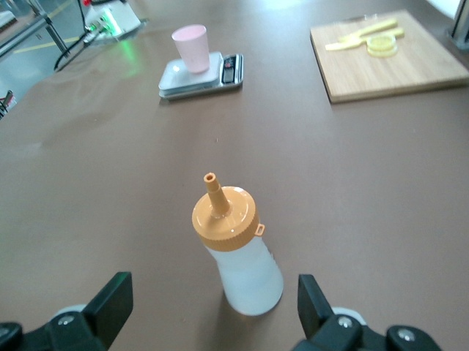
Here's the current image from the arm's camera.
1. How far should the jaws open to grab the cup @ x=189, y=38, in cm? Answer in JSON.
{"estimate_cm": 6.5}
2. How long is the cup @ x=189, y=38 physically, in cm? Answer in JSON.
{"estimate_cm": 10.4}
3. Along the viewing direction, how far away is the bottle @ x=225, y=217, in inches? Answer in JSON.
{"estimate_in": 8.7}
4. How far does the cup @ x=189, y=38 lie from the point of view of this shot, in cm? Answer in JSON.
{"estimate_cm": 59.2}
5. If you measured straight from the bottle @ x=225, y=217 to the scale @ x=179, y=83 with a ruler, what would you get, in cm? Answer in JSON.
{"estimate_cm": 51.1}
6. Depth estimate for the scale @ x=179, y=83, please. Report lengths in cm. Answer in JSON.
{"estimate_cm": 65.2}
